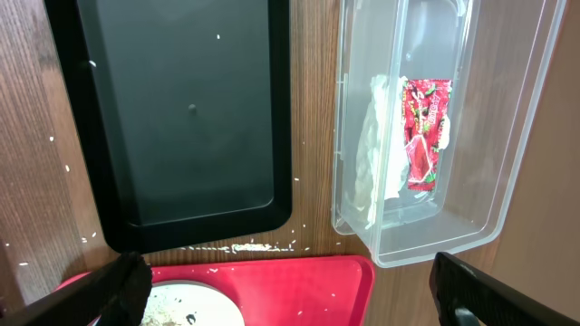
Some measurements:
Suppose a check flags an error unless the red wrapper sits right of the gripper from the camera's view. Would the check pass?
a) no
b) yes
Answer: b
Which half of the picture would contain the red wrapper, left or right, after a flip that keeps the top and bottom edges where they are?
a) right
b) left
Answer: b
